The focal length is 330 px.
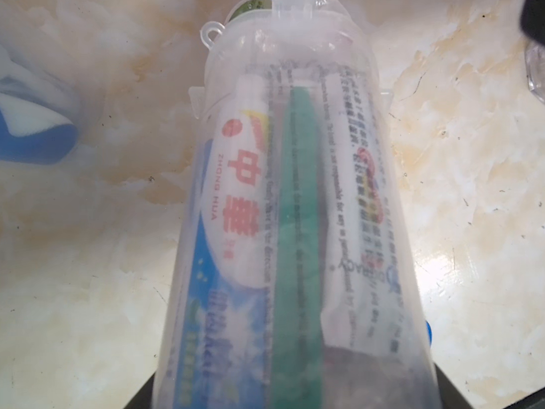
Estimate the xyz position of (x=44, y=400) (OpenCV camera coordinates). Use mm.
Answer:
(-136, 110, 212)

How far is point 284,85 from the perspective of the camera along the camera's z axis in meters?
0.109

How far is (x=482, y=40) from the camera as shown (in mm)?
227

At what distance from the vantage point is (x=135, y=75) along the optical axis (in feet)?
0.677

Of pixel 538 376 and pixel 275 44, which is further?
pixel 538 376

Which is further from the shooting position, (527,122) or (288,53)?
(527,122)

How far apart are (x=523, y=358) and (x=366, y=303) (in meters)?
0.251

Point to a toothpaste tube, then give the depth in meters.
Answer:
(238,198), 0.089 meters

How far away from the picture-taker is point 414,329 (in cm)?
7.7

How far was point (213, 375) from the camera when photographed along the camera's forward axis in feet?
0.224

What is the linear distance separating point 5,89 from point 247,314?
0.132 meters

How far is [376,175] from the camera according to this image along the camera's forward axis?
0.309 feet

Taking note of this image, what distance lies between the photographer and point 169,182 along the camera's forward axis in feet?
0.696

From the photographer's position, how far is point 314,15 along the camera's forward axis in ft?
0.394

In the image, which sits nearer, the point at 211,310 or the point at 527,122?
the point at 211,310

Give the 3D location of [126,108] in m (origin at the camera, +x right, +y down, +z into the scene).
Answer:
(-0.088, -0.055, 0.207)

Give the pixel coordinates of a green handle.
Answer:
[295, 273]

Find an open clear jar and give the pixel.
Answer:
(290, 143)

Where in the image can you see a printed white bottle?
(356, 198)

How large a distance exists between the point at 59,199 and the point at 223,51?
14.4cm

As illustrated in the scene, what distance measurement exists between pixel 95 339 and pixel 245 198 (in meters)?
0.178
